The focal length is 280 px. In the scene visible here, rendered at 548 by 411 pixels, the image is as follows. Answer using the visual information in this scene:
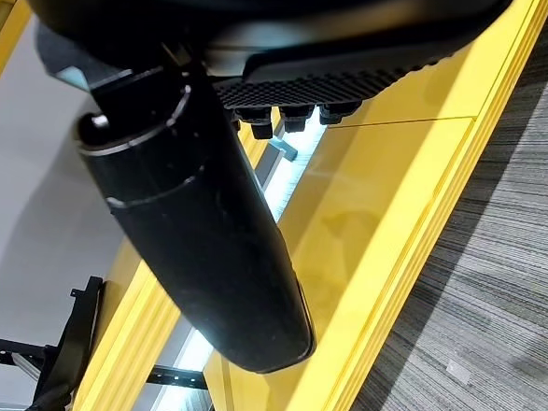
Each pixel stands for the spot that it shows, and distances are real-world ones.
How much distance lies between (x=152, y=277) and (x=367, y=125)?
1.899 feet

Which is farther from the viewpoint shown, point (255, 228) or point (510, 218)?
point (510, 218)

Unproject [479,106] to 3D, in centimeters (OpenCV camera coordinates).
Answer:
(33.0, -16.0, 46.6)

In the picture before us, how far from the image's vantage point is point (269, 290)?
68 mm

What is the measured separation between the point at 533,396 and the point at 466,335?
0.410 feet

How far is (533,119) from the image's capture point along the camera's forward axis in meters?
0.60

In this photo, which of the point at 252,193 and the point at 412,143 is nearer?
the point at 252,193

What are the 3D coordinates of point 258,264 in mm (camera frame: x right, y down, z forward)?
(-4, 13, 64)

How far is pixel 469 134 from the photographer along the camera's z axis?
0.46 meters

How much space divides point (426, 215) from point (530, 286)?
25.7cm

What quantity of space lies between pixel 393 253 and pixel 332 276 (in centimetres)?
13.4

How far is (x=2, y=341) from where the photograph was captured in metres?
0.64

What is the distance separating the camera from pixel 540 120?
587 millimetres

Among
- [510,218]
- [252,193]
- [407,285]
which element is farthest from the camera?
[510,218]

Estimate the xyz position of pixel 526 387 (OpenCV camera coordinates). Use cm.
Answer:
(40.2, 28.9, 44.9)

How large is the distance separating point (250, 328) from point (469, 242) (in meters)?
0.68

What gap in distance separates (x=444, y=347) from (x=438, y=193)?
334mm

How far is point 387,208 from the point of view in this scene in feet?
1.67

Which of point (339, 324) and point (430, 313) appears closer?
point (339, 324)

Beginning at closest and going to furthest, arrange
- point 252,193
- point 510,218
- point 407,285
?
point 252,193
point 407,285
point 510,218

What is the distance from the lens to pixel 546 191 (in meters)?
0.54

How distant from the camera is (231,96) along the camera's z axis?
70 mm

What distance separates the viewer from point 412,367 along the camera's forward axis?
596mm
